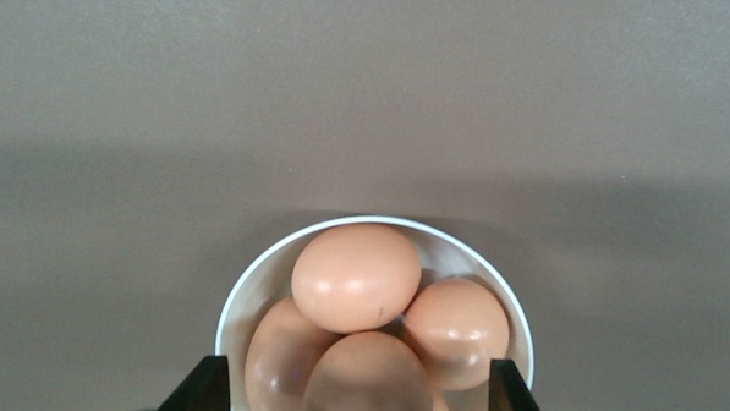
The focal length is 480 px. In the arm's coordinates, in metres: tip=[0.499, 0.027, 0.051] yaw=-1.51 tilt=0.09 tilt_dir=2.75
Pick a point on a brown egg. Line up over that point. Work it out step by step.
Brown egg: pixel (368, 399)
Going straight down, the gripper lands at: (363, 371)
Error right in the picture ≈ 0.003 m
Error up in the picture ≈ -0.001 m
Picture right, in the arm's axes = (cos(yaw), sin(yaw)) = (cos(-1.51), sin(-1.51)) = (0.061, -0.998)
Picture up, in the arm's axes = (-sin(yaw), cos(yaw)) = (0.998, 0.061)
Move = error right × picture right + error up × picture up = 0.003 × (0.061, -0.998) + (-0.001) × (0.998, 0.061) = (-0.001, -0.003) m
New position = tip + move = (0.499, 0.027) + (-0.001, -0.003) = (0.498, 0.024) m
Length of the move = √((-0.001)² + (-0.003)²) = 0.003 m
Lined up before the move (within 0.02 m)? 0.003 < 0.02, so yes
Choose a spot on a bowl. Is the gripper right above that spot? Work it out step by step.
Bowl: pixel (446, 258)
Going straight down, the gripper lands at: (363, 371)
Error right in the picture ≈ 0.031 m
Error up in the picture ≈ 0.029 m
Picture right, in the arm's axes = (cos(yaw), sin(yaw)) = (cos(-1.51), sin(-1.51)) = (0.061, -0.998)
Picture up, in the arm's axes = (-sin(yaw), cos(yaw)) = (0.998, 0.061)
Move = error right × picture right + error up × picture up = 0.031 × (0.061, -0.998) + 0.029 × (0.998, 0.061) = (0.031, -0.029) m
New position = tip + move = (0.499, 0.027) + (0.031, -0.029) = (0.530, -0.002) m
Length of the move = √(0.031² + (-0.029)²) = 0.042 m
Lined up (within 0.02 m)? 0.042 ≥ 0.02, so no
